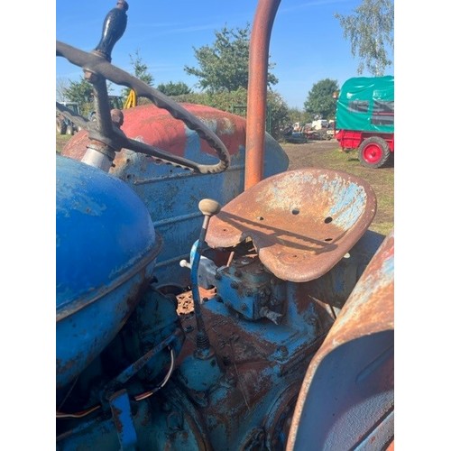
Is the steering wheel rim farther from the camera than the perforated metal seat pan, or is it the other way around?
The perforated metal seat pan.
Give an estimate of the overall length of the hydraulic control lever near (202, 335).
Around 1.1 feet.
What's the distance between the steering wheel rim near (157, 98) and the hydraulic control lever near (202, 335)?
Around 1.7 feet.
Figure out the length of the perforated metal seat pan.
Around 1.3 feet.
